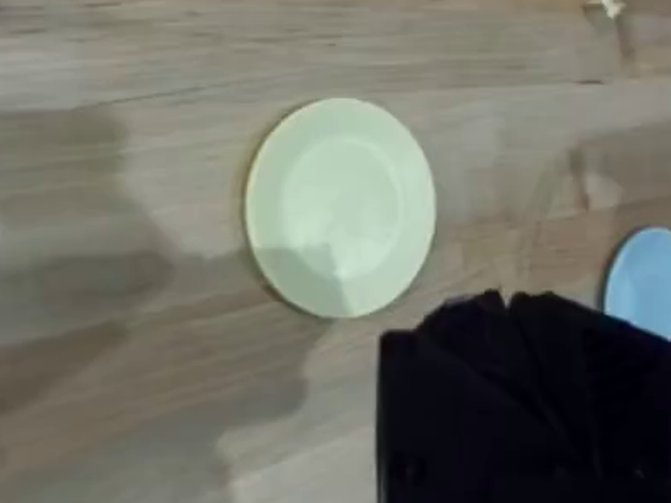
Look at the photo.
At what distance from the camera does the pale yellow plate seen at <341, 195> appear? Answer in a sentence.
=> It's 12.9 in away.
